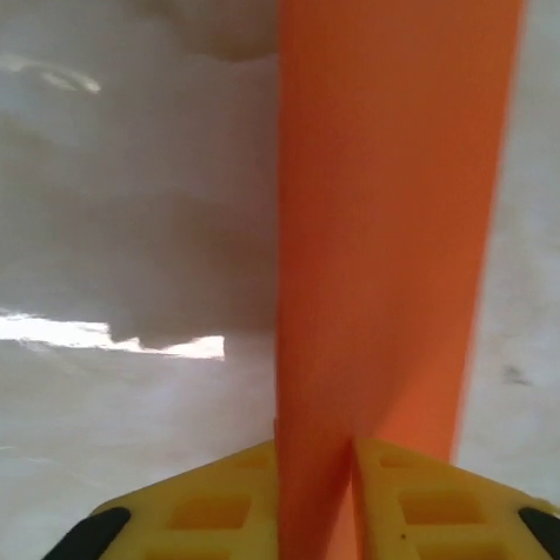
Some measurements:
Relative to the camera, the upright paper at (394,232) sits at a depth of 0.104 m.
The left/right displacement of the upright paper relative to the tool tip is 0.015 m right.
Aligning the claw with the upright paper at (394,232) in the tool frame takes 0.015 m right and 0.037 m up.
